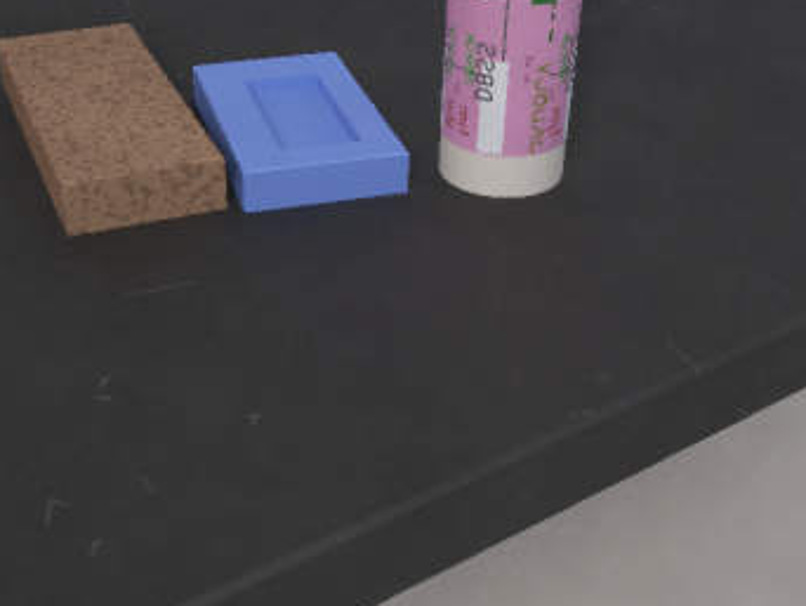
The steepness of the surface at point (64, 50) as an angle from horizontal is 0°.
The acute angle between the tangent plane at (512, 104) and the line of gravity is 0°.
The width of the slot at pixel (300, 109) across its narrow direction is 3 centimetres.
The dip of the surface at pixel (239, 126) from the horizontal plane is 1°.
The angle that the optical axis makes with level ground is 33°.
